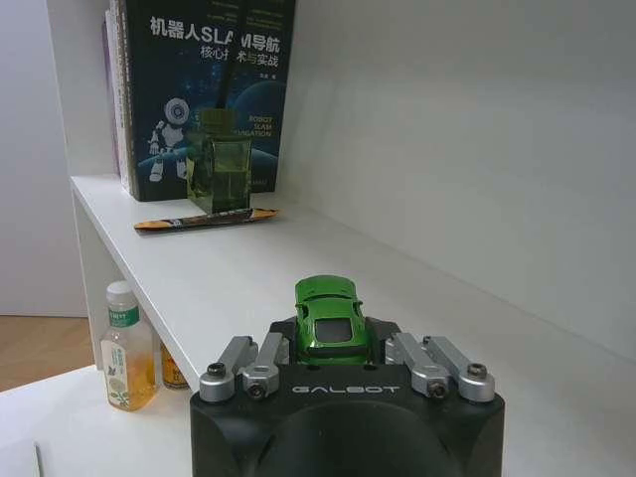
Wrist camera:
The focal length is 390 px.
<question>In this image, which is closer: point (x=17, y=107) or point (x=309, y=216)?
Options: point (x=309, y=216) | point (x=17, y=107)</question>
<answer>point (x=309, y=216)</answer>
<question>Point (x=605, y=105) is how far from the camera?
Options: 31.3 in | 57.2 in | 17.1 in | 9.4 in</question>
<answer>9.4 in</answer>
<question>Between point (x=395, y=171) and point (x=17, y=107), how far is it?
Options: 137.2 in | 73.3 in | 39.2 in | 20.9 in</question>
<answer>73.3 in</answer>
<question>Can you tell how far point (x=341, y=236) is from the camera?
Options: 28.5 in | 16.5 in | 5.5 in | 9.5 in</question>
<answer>16.5 in</answer>
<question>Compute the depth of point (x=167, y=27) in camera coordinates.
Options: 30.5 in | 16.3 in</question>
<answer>16.3 in</answer>
